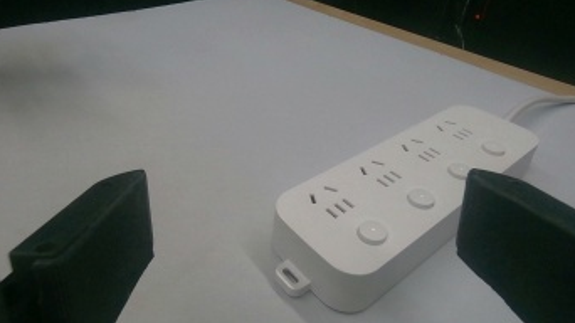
will need to grip the strip, how wide is it
I need it in centimeters. Reply in plain English.
That'd be about 7.0cm.
Camera-to-strip range (centimeters)? Reply in plain English.
The strip sits about 20.7cm away.
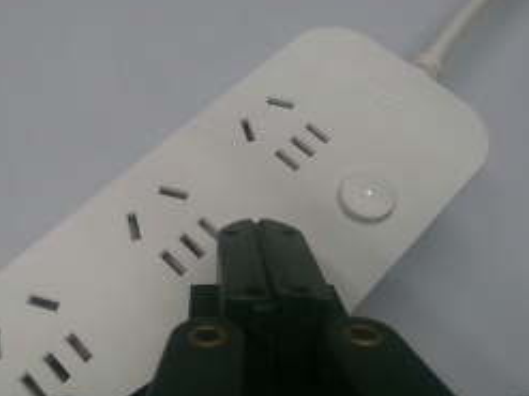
will need to grip the round button, how wide is it
I need it in centimeters. Reply in plain English.
That'd be about 1.4cm.
Camera-to-round button range (centimeters)? Reply in plain English.
The round button sits about 12.0cm away.
